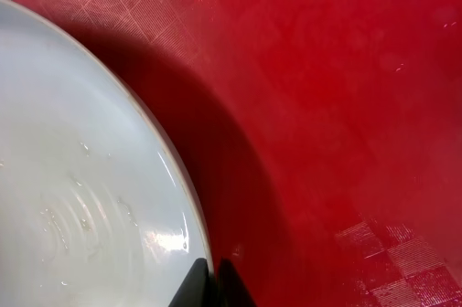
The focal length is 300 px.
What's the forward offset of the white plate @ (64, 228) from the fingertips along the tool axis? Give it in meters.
0.029 meters

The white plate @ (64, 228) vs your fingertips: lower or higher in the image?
higher

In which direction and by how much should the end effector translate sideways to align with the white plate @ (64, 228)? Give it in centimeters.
6.2 centimeters left

